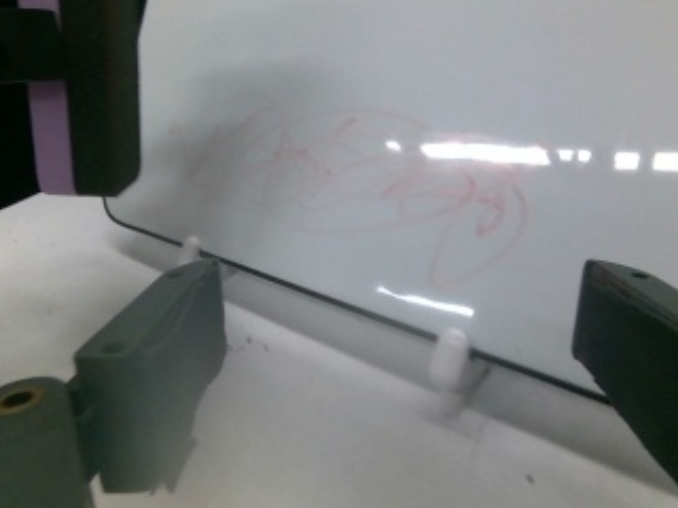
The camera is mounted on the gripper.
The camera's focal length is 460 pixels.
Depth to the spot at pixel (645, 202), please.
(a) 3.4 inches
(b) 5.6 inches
(b) 5.6 inches
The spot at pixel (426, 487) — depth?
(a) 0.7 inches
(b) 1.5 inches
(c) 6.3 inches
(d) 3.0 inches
(c) 6.3 inches
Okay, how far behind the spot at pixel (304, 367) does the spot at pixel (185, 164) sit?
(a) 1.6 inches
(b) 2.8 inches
(b) 2.8 inches
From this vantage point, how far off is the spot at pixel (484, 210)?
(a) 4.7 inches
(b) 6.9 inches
(b) 6.9 inches
